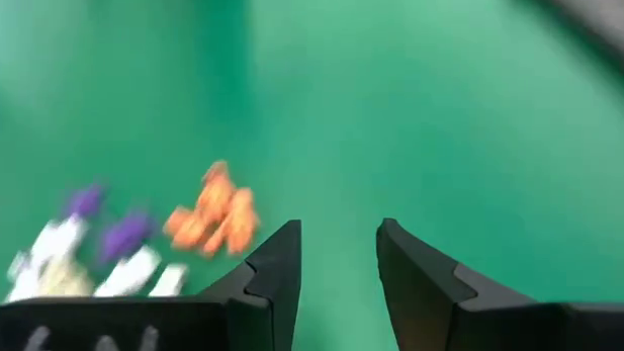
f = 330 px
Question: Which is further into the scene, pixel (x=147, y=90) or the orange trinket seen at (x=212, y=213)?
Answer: pixel (x=147, y=90)

